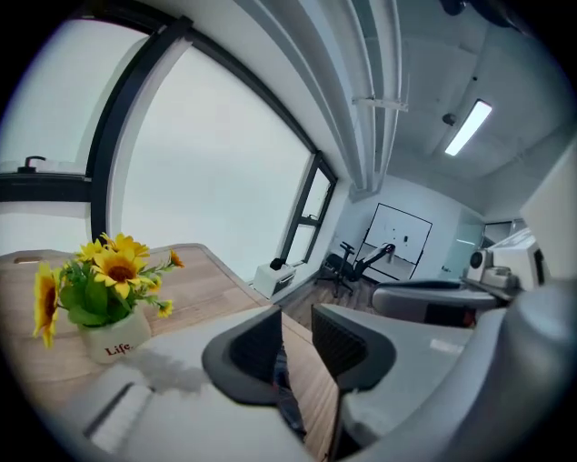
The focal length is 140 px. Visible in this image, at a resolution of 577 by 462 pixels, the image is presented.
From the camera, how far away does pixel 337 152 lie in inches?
53.74

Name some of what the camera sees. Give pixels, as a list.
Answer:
- umbrella [289, 404]

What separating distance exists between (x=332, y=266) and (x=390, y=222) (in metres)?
1.484

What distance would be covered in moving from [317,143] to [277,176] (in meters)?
0.620

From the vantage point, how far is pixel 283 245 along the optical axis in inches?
66.01

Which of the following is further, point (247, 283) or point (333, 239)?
point (333, 239)

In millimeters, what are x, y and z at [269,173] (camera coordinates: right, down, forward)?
(-166, -504, 1143)

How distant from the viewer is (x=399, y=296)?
0.085 m

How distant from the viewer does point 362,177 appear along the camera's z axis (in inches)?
88.10

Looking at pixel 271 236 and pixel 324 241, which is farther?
pixel 324 241

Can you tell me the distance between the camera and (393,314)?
8.7 centimetres

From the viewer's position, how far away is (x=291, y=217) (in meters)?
1.631

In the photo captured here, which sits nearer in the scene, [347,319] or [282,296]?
[347,319]

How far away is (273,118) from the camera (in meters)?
0.930

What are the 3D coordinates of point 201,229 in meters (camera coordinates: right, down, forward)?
(-0.589, -0.011, 0.840)

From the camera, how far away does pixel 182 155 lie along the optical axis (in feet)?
1.924

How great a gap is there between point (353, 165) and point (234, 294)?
7.530 ft

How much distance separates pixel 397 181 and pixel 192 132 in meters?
3.405
